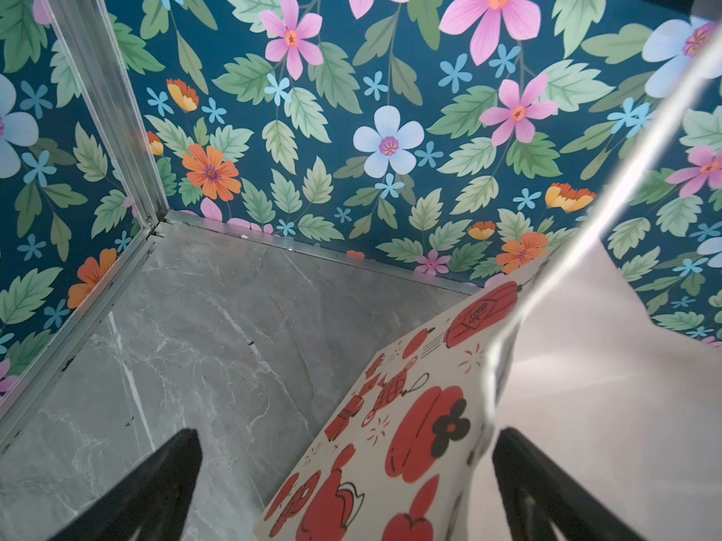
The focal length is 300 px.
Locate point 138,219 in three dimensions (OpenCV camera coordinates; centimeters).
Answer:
(-36.9, -7.9, 48.8)

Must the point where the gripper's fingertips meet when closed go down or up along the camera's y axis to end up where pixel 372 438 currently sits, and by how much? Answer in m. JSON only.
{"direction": "down", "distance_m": 0.045}

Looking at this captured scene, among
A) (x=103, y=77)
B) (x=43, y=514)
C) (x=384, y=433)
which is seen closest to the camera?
(x=384, y=433)

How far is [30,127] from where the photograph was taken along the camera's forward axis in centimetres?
30.4

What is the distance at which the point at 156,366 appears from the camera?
33.8 cm

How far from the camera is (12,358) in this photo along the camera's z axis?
332 millimetres

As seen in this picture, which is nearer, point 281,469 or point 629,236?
point 281,469

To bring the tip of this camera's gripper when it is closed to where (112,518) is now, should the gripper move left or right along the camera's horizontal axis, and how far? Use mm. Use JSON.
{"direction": "left", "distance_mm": 44}

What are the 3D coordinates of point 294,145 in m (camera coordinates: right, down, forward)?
(-0.091, -0.156, 0.405)

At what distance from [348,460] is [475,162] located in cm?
35.7

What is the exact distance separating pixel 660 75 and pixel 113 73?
0.596 metres

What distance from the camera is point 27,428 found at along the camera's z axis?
0.916 feet

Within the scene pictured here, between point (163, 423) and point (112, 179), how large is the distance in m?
0.331

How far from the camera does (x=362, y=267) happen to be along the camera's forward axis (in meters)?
0.507

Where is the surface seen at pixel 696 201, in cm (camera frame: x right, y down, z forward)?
(42.5, -8.1, 40.2)

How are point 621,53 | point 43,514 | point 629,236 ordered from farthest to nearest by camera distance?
point 629,236, point 621,53, point 43,514

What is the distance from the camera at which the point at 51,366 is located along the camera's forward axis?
32.5 cm

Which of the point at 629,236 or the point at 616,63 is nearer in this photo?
the point at 616,63

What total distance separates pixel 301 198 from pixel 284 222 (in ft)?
0.191

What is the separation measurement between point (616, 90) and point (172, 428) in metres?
0.569

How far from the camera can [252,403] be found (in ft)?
1.109

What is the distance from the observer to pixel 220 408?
32.8cm

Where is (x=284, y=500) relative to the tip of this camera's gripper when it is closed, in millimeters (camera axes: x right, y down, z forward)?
(-56, 117, 140)

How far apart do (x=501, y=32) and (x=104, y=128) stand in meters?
0.478

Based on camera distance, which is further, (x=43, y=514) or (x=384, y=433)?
(x=43, y=514)

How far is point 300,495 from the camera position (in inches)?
8.48

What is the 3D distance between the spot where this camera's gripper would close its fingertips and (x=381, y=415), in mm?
113
